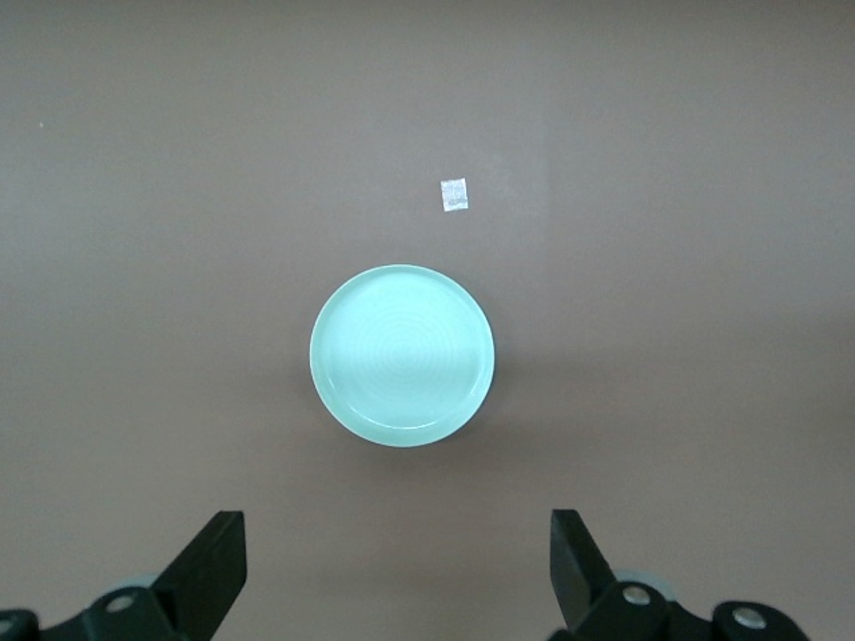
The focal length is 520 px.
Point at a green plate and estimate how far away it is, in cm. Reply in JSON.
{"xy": [402, 357], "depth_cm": 52.9}
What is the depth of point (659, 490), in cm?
54.0
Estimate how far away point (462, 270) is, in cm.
51.9
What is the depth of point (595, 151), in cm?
49.7
